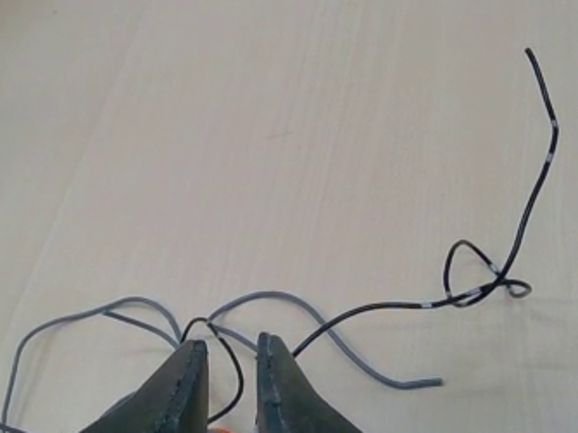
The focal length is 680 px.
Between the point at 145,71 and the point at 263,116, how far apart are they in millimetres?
90

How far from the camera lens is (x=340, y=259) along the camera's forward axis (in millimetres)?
248

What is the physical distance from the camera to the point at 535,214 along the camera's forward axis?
0.754 feet

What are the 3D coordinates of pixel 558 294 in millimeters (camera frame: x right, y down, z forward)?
(82, 24, 211)

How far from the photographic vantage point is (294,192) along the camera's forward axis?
10.84 inches

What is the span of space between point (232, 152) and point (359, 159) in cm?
6.1

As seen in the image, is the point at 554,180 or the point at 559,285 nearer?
the point at 559,285

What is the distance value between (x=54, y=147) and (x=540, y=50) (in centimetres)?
23.7

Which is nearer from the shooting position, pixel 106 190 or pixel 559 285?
pixel 559 285

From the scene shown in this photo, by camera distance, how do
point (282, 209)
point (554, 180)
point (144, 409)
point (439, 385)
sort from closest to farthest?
1. point (144, 409)
2. point (439, 385)
3. point (554, 180)
4. point (282, 209)

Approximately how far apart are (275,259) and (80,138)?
0.492 feet

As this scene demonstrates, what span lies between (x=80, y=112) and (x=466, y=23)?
201mm

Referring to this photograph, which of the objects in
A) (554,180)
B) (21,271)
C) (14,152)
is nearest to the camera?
(554,180)

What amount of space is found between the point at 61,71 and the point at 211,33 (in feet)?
0.33

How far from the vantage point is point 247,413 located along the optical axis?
0.23m

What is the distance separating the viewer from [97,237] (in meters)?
0.30

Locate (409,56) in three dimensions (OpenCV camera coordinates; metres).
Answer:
(0.050, -0.067, 0.295)

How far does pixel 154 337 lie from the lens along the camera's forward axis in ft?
0.85

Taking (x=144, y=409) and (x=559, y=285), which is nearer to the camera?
(x=144, y=409)

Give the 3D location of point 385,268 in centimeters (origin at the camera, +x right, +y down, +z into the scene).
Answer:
(3.3, 1.8, 23.9)

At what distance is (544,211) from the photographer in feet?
0.75

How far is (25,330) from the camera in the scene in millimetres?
288

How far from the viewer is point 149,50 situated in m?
0.37
